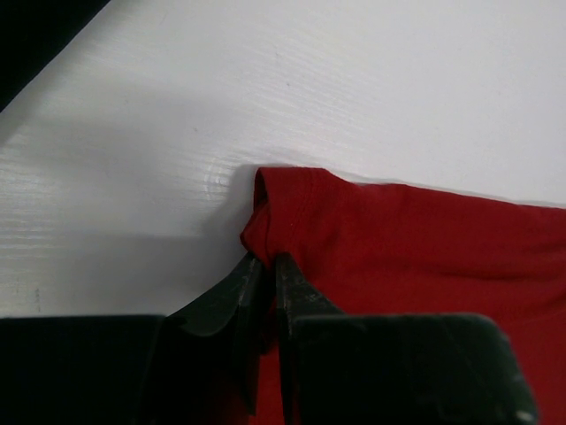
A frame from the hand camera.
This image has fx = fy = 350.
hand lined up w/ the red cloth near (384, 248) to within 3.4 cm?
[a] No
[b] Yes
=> [a] No
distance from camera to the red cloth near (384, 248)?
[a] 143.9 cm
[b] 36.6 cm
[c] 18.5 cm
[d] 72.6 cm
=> [c] 18.5 cm
